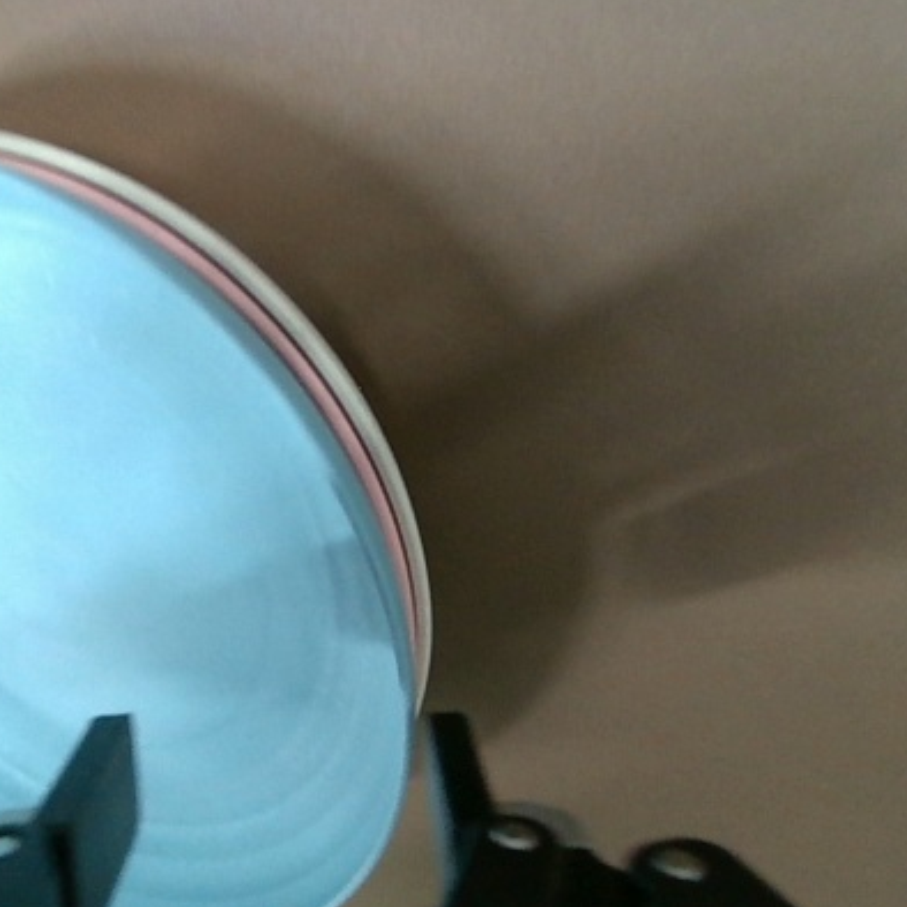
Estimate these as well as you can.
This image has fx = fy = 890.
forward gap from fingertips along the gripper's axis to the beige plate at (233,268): 0.7 centimetres
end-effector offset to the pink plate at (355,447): 1.4 centimetres right / 5.6 centimetres up / 0.4 centimetres forward
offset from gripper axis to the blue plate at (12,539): 7.0 centimetres left / 2.5 centimetres up
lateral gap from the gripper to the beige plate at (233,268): 0.8 centimetres left
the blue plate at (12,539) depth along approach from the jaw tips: 6.3 centimetres
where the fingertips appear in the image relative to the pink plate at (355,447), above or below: below
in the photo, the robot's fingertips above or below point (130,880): above
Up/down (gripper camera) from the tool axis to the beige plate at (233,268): up
